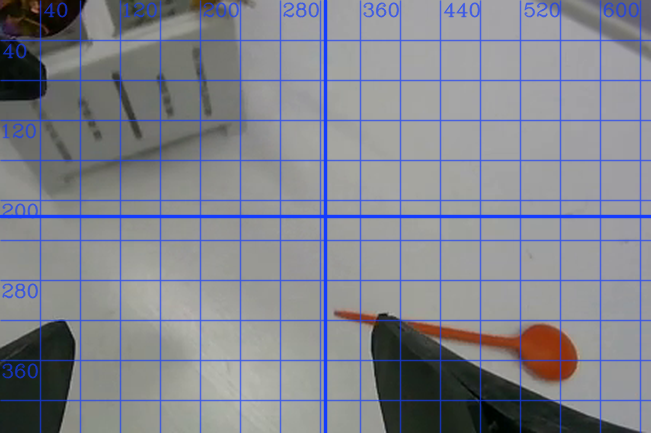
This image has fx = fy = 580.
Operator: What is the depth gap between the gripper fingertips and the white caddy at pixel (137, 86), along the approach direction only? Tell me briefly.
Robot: Close to 29.3 cm.
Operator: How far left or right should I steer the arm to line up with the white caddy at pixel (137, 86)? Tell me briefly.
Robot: Approximately 7.1 cm left.
